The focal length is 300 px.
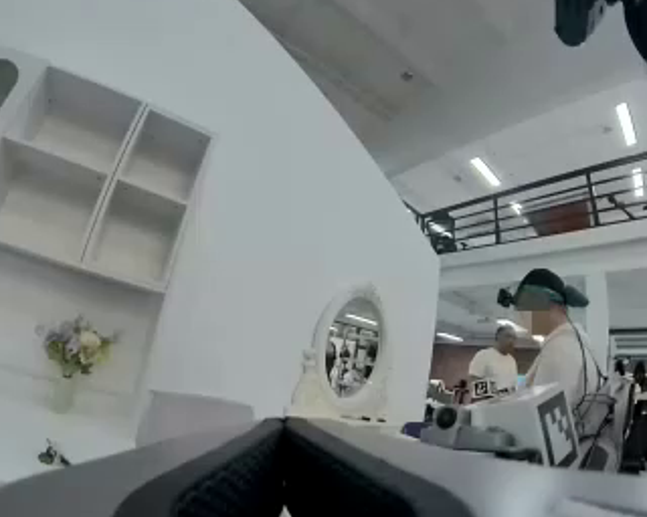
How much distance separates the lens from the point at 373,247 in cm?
193.4

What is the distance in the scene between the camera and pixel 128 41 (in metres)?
1.127

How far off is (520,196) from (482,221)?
2.353ft

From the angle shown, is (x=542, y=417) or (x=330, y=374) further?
(x=330, y=374)

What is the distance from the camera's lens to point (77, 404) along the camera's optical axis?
0.829 m

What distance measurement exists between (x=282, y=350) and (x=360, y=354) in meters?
0.541

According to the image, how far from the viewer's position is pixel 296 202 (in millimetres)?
1597

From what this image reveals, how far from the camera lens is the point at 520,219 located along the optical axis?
14.359 ft

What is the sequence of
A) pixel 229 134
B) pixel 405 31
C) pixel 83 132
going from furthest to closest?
1. pixel 405 31
2. pixel 229 134
3. pixel 83 132

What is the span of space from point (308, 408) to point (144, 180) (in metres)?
1.311

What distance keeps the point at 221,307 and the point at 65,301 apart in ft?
2.058

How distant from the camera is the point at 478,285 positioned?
4261 mm

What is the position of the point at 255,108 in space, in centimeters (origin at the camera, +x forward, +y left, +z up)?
(153.6, 35.1, 82.2)

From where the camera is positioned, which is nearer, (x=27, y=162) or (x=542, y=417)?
(x=542, y=417)

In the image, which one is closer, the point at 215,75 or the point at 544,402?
the point at 544,402

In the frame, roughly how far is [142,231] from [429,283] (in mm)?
1987

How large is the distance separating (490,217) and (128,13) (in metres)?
4.937

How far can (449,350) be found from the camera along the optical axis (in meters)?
5.413

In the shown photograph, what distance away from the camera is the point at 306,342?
151.5cm

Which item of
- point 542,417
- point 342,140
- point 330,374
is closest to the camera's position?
point 542,417

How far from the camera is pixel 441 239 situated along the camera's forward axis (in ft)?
15.578

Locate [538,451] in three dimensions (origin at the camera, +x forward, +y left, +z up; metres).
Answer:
(0.156, -0.140, -0.120)

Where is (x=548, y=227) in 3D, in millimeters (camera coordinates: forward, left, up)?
(4106, -3365, 482)
